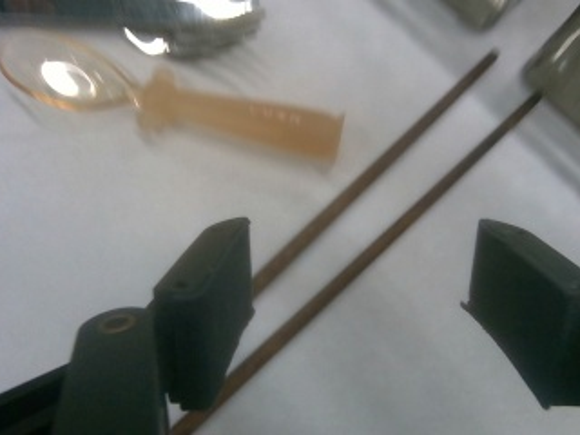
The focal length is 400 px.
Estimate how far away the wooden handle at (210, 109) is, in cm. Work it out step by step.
True size: about 8.0 cm
Opposite edges: (138, 97), (339, 131)
Size in pixels = sqrt((339 - 138)^2 + (131 - 97)^2) = 204 px
Distance from the camera = focal length * true size / size in pixels = 400 * 8.0 / 204 = 15.7 cm
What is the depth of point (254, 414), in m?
0.139
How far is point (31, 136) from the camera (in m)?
0.153
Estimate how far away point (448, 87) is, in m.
0.179
